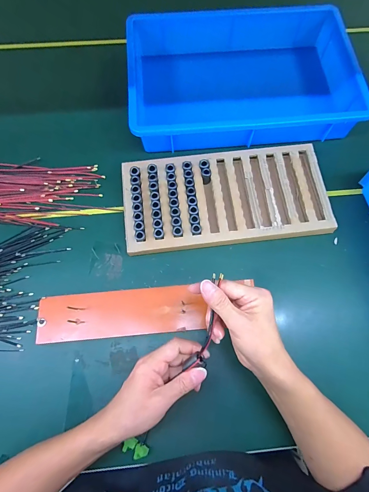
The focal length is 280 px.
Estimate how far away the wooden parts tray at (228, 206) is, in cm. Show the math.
Edge pixels: (123, 210), (324, 187)
Physical size ≈ 36.9 cm
Size in the image = sqrt((324 - 123)^2 + (210 - 187)^2) = 202 px
Distance = focal length * physical size / size in the image = 280 * 36.9 / 202 = 51.1 cm
